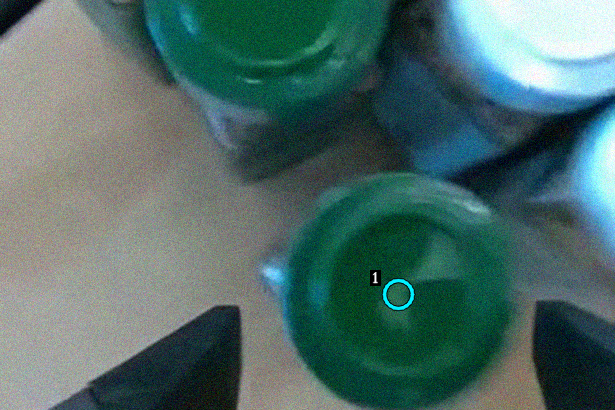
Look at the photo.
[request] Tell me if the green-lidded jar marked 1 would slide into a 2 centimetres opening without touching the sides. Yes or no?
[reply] No
